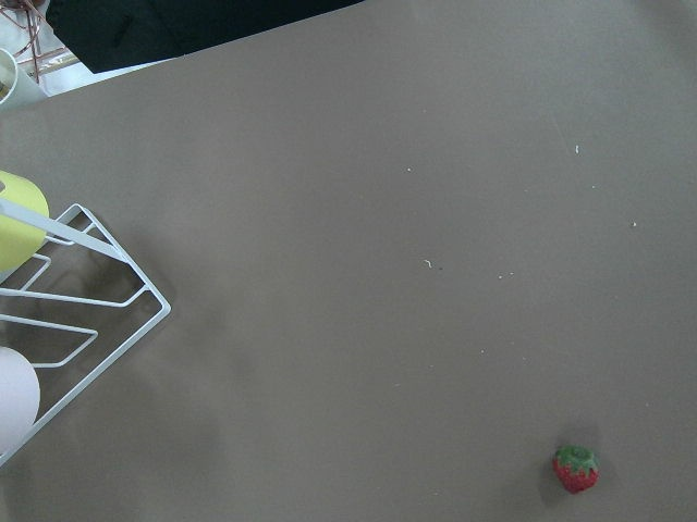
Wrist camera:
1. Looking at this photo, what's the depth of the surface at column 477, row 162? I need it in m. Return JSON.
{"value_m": 0.447}
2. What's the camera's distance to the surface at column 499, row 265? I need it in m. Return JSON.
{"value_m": 0.427}
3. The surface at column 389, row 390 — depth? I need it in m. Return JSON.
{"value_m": 0.412}
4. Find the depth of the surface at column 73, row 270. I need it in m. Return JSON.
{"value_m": 0.451}
